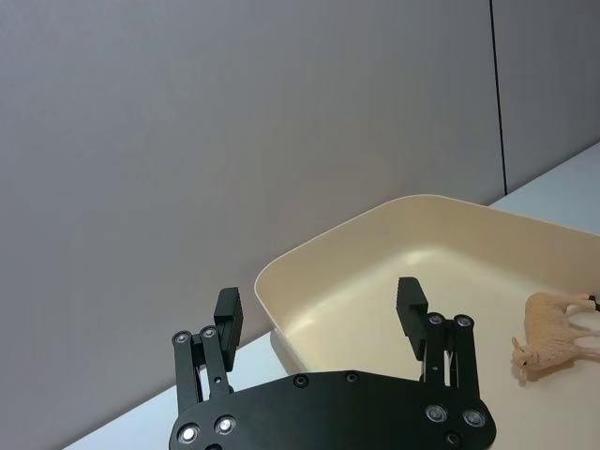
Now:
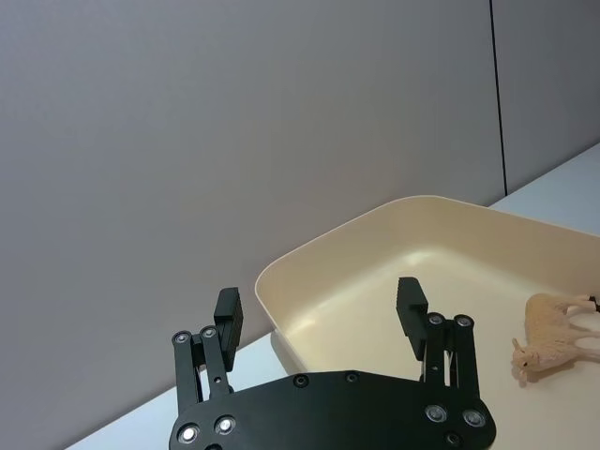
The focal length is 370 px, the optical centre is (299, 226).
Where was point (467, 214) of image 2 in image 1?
[467, 213]
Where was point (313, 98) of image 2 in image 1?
[313, 97]
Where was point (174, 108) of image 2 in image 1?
[174, 107]
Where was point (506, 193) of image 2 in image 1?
[506, 192]
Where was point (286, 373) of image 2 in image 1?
[286, 373]
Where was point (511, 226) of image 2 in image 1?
[511, 225]
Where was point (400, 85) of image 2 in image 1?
[400, 84]
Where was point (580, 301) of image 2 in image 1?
[580, 300]
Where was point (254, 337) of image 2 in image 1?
[254, 336]
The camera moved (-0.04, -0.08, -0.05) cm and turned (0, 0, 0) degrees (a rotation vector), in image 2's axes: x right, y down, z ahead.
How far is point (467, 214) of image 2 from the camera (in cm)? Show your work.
Match in image 1: (467, 213)
Lens distortion: small
Corrected for the turn = (467, 213) rotated by (0, 0, 0) degrees = (467, 213)
Shift in y = 213 - 214 = -1 px, too small to triangulate
Depth by eye ≈ 40.0 cm
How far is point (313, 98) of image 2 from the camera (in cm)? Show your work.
Match in image 1: (313, 97)
Lens distortion: small
Corrected for the turn = (313, 97) rotated by (0, 0, 0) degrees = (313, 97)
Shift in y = 97 - 98 = -1 px, too small to triangulate
Depth by eye ≈ 37.1 cm
